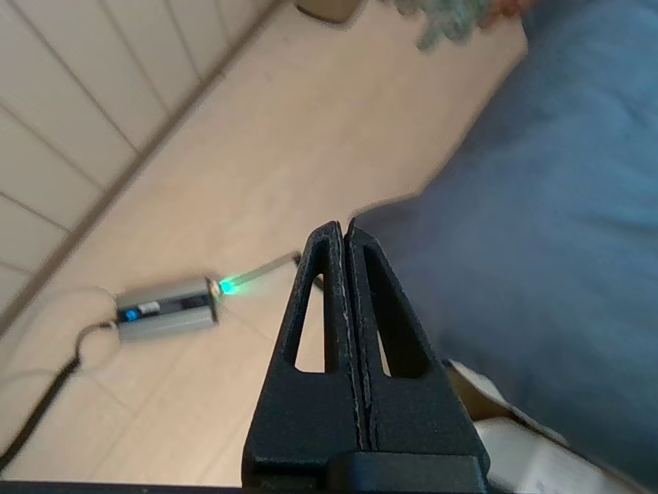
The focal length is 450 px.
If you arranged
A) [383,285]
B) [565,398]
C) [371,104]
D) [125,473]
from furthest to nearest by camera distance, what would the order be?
[371,104], [125,473], [565,398], [383,285]

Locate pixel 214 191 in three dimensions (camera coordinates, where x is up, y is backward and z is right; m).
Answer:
(0.137, -1.095, -0.281)

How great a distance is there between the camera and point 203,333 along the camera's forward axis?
101.9 centimetres

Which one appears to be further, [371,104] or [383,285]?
[371,104]

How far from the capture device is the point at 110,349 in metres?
1.013

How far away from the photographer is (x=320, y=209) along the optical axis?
1084 mm

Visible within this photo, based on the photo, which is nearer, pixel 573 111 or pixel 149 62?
pixel 573 111

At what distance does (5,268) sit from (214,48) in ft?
2.299

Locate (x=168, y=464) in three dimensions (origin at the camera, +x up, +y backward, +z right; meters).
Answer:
(-0.467, -0.937, -0.344)

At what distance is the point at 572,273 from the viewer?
463mm

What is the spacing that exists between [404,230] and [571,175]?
0.594 feet

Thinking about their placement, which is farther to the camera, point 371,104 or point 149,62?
point 371,104

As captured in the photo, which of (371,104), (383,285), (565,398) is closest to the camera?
(383,285)

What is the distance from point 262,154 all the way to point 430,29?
1.820 ft

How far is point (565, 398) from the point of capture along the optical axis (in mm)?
503

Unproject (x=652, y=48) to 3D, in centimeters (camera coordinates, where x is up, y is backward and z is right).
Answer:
(22.3, -52.4, 36.3)

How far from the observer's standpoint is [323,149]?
111.9 centimetres

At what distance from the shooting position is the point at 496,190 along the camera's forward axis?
491mm

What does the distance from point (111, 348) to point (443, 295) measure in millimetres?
834

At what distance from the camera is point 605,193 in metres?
0.475

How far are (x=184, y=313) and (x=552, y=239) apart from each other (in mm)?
764

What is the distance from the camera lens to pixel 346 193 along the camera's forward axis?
1093mm

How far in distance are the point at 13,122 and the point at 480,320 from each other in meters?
0.817
